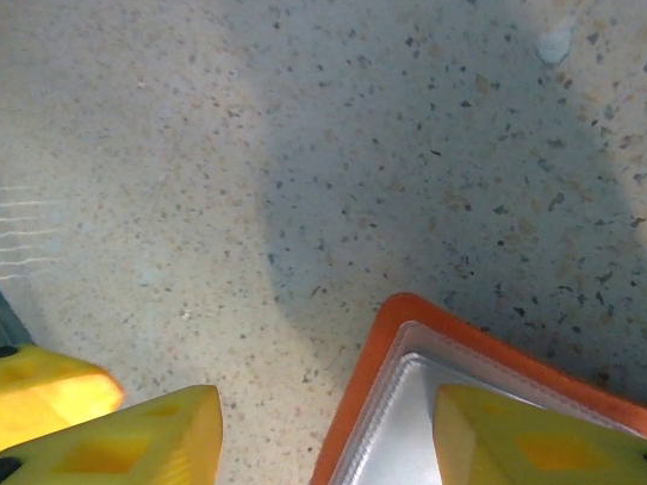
(1) Find the real distance, not the image one, between the spot at pixel [365, 393] and the spot at pixel [331, 117].
Solution: 8.8 cm
(2) Find the real distance, not the image one, between the spot at pixel [229, 242] and the spot at pixel [87, 33].
Solution: 17.1 cm
(3) Find the real distance, not the image one, between the spot at pixel [408, 200] and the spot at pixel [506, 89].
Solution: 4.0 cm
(4) In this picture, how far from the camera is the spot at pixel [331, 117]?
Solution: 15.5 cm
(5) The spot at pixel [87, 33]: how much farther than the spot at pixel [408, 200]?
Solution: 12.8 cm
